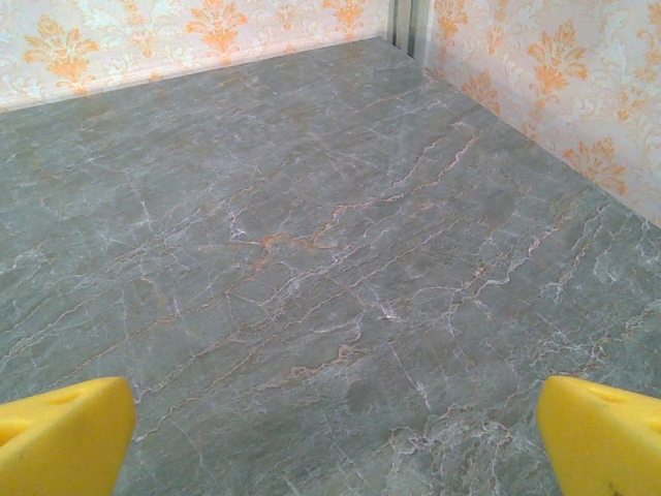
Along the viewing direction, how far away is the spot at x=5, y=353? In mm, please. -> 188 millimetres
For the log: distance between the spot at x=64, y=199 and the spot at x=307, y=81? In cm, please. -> 22.7 centimetres
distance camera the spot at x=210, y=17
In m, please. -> 0.390 metres
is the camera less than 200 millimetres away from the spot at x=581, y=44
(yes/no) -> no
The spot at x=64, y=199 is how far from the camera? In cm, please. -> 26.8 centimetres
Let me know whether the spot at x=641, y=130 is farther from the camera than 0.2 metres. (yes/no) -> yes
